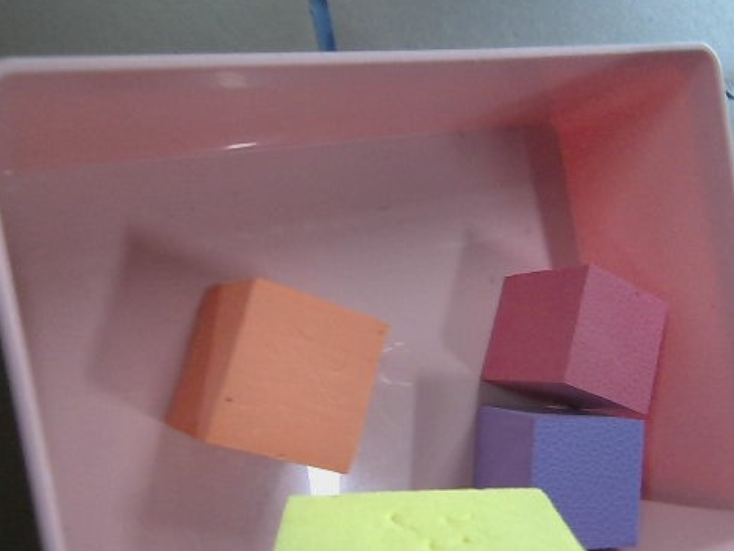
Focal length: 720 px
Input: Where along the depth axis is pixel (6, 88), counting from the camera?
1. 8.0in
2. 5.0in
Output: 1
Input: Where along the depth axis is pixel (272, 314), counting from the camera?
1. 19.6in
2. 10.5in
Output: 2
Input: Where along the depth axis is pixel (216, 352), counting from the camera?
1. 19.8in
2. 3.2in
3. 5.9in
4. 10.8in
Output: 4
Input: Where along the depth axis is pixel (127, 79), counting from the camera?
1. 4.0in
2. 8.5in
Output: 2
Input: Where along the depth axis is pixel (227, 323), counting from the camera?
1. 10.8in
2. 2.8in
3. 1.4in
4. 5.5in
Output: 1
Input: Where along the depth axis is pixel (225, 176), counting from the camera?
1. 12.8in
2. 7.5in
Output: 1
